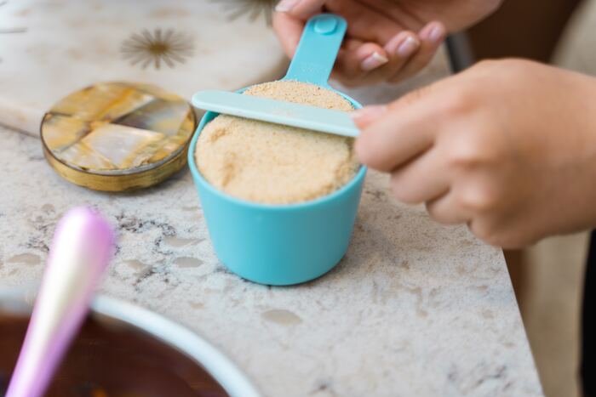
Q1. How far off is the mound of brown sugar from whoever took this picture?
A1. 428 millimeters.

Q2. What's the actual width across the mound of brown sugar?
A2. 71 millimeters.

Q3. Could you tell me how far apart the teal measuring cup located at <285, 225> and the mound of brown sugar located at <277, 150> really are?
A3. 39 millimeters.

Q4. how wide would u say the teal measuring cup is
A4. 78 millimeters.

